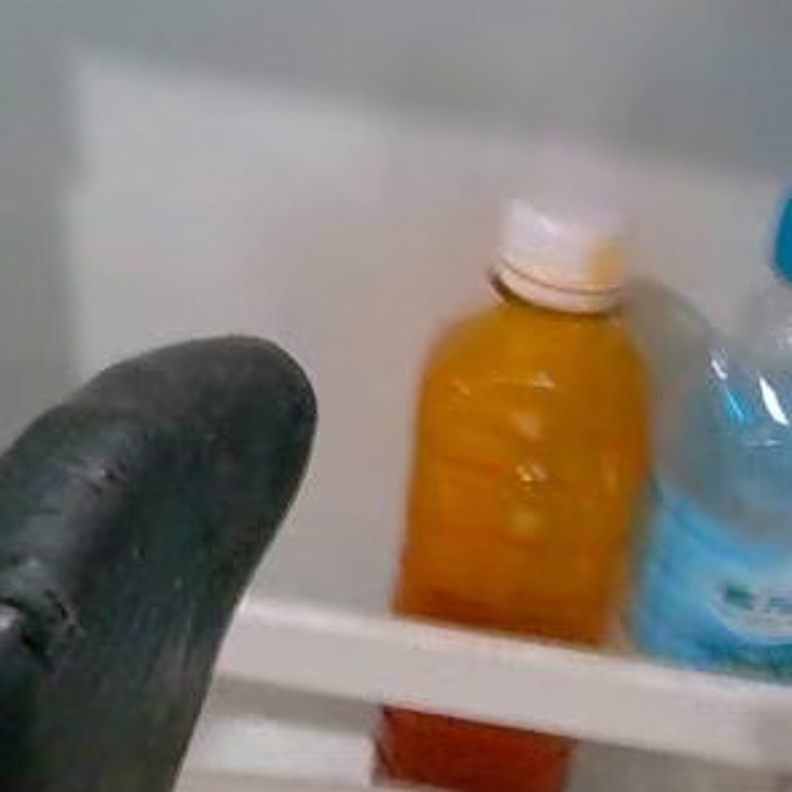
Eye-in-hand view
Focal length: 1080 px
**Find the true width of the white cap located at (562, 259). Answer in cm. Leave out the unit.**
2.8

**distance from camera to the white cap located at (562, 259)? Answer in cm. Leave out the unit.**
22.7

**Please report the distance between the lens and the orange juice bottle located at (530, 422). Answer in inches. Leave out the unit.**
9.2

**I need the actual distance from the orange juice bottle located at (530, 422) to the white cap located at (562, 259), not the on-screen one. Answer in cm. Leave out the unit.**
3.7

